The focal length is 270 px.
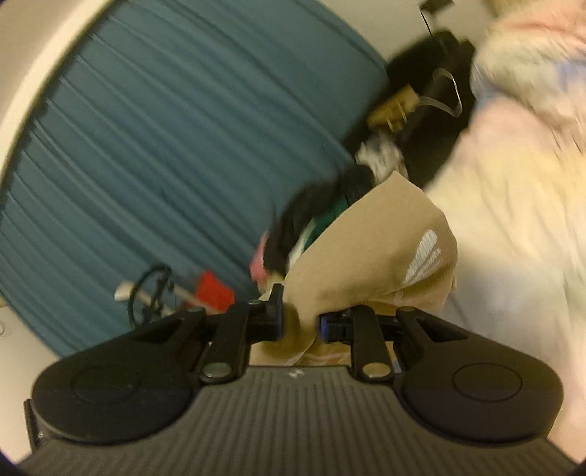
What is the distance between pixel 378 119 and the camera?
1142mm

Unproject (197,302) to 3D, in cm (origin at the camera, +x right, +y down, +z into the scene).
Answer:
(-45.1, 33.7, 113.5)

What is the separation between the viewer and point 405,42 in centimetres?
119.8

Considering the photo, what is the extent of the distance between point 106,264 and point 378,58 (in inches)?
82.68

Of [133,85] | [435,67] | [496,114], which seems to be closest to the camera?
[496,114]

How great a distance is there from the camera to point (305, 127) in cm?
143.8

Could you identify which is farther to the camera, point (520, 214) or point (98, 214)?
point (98, 214)

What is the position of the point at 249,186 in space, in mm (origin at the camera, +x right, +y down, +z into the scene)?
(-257, -219, 1435)

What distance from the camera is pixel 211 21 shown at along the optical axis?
3.909 ft

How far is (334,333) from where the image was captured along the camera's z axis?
9.2 centimetres

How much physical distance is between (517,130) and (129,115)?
1.653m

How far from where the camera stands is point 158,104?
1.236m

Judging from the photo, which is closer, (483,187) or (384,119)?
(483,187)

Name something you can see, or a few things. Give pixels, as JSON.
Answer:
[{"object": "white striped logo", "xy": [425, 256]}]

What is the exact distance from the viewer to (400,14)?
1.016 meters

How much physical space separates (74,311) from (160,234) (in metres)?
0.915

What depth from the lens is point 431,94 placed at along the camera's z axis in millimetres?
825

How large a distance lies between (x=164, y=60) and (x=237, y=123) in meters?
0.595
